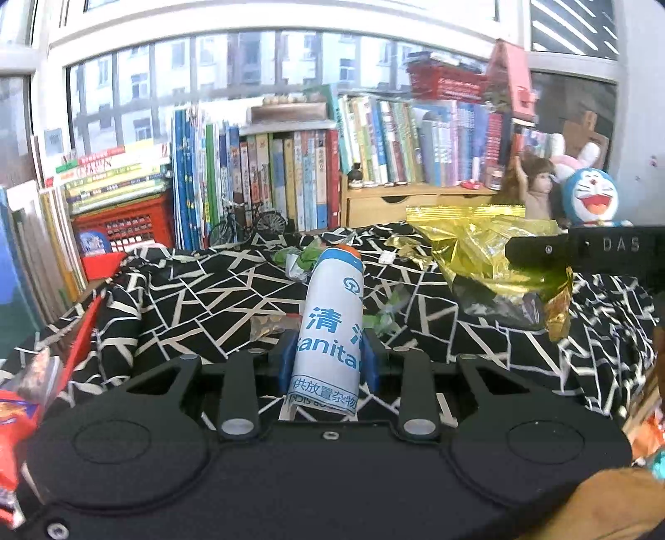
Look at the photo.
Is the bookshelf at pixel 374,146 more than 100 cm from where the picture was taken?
nope
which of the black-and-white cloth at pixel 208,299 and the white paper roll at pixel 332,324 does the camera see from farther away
The black-and-white cloth, it's more distant.
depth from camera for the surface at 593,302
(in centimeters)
I'd estimate 44.0 cm.
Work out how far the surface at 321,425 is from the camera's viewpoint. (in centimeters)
Approximately 6.2 cm.
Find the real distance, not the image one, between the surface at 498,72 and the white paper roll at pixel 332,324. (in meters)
Just about 0.965 m.
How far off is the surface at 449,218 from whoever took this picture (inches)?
That's 9.2 in.
